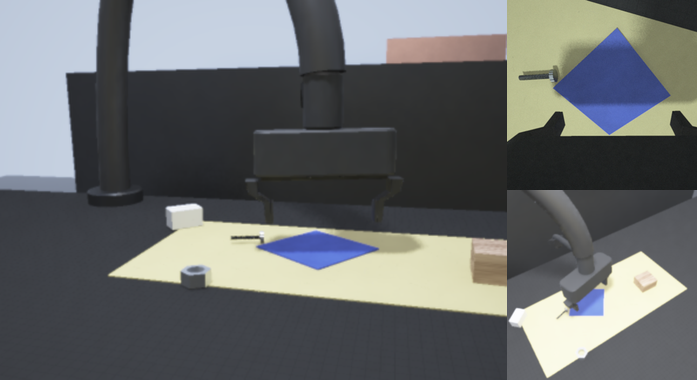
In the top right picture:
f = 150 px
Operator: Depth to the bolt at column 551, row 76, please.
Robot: ~16.2 cm
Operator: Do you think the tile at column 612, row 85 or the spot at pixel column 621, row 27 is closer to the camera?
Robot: the spot at pixel column 621, row 27
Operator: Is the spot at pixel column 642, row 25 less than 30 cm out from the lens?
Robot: yes
